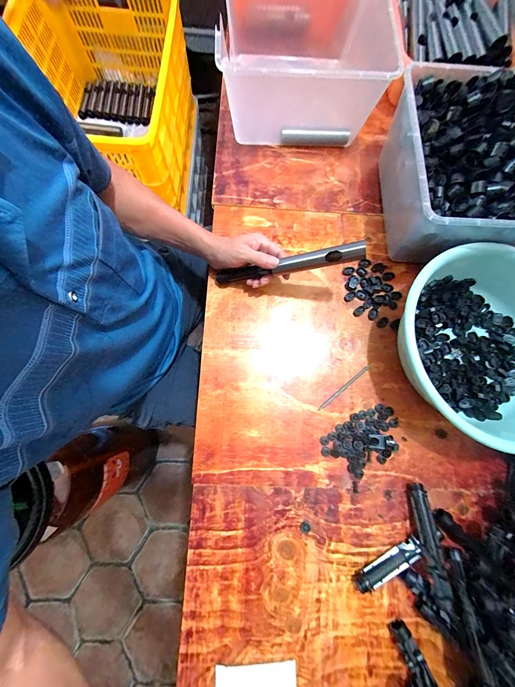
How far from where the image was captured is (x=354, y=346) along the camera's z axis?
1.491ft

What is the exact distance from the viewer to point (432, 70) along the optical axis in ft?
1.352

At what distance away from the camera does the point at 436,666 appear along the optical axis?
0.360 meters

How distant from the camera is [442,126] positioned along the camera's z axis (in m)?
0.411

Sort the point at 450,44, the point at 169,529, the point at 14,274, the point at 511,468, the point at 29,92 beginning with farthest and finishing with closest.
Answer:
the point at 169,529 > the point at 450,44 > the point at 511,468 > the point at 29,92 > the point at 14,274

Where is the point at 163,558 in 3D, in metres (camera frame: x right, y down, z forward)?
(-0.335, 0.764, 0.917)

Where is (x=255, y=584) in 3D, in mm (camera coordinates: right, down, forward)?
(-3, 347, 372)

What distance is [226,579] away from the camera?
0.373 m

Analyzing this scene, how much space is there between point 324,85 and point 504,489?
780 mm

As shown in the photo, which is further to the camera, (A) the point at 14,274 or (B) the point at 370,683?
(B) the point at 370,683

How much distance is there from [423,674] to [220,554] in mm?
301

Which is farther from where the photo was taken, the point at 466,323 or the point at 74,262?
the point at 466,323

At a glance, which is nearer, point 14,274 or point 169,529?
point 14,274

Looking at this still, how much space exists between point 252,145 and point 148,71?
71.6cm

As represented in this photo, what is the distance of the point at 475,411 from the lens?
1.369ft

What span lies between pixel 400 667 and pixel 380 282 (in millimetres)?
576

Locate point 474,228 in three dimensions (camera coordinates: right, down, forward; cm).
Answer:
(30.5, -16.2, 36.3)

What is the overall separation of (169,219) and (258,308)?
205mm

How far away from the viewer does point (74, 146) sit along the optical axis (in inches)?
10.28

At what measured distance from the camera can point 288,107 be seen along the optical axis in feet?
1.867

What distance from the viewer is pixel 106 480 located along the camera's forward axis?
632 mm

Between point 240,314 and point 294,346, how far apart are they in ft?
0.364

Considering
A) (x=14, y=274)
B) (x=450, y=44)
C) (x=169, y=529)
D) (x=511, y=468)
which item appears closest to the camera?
(x=14, y=274)
